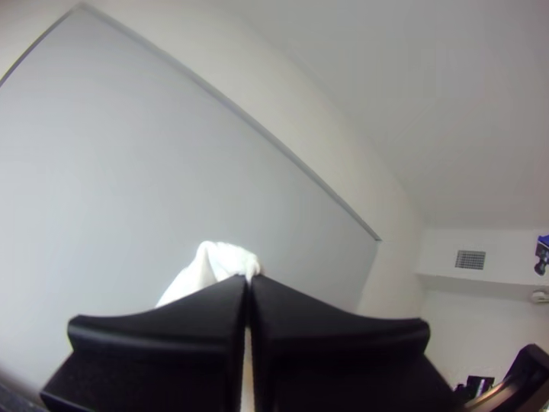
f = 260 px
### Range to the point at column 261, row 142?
103.4 centimeters

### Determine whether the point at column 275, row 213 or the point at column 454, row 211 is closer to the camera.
The point at column 275, row 213

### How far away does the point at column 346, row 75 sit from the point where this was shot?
110.1 centimeters

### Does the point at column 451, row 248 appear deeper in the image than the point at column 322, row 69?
Yes

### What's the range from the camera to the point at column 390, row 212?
153.8 centimeters

